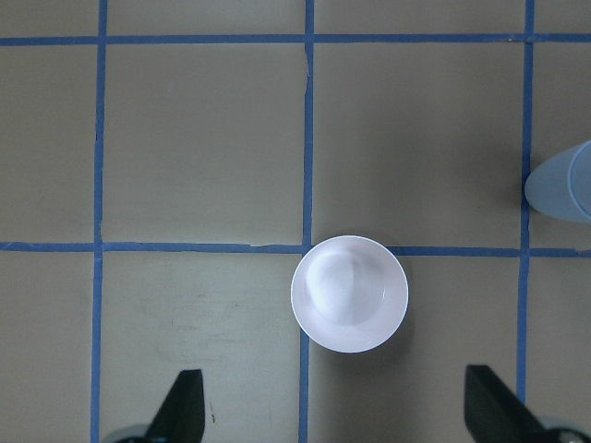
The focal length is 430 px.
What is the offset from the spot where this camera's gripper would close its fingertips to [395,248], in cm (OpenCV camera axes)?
(9.6, -2.9, 31.5)

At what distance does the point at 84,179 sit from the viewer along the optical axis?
1.612 ft

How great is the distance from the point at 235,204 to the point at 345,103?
16.7cm

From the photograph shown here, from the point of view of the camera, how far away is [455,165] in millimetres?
473

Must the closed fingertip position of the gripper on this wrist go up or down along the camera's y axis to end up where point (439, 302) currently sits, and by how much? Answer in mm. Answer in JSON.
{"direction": "down", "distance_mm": 30}

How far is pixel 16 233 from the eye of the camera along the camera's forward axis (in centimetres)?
49.5

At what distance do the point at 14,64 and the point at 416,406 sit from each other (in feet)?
1.98

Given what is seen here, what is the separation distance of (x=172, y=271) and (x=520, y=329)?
0.39 meters

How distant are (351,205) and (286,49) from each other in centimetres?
19.0

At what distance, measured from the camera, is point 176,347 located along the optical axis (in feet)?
1.59

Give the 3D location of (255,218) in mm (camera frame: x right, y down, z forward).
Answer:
(-48, -6, 483)

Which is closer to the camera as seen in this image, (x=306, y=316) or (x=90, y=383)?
(x=306, y=316)

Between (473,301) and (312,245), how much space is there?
0.19 metres

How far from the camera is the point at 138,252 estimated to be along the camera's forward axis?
1.603 feet

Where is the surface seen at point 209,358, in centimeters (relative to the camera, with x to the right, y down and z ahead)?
(-10.0, 15.3, 48.4)

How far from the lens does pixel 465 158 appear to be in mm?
472

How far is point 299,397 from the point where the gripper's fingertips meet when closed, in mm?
348

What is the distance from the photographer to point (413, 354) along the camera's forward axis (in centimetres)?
47.4

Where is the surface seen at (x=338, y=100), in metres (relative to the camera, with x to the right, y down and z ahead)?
(0.045, -0.138, 0.479)

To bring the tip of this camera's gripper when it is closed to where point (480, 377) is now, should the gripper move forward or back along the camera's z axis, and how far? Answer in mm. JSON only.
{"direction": "back", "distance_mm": 26}

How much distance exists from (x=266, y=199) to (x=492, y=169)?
0.827 ft

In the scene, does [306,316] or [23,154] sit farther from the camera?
[23,154]

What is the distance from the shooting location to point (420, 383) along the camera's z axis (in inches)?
18.65

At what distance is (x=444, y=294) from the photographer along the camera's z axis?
0.47m
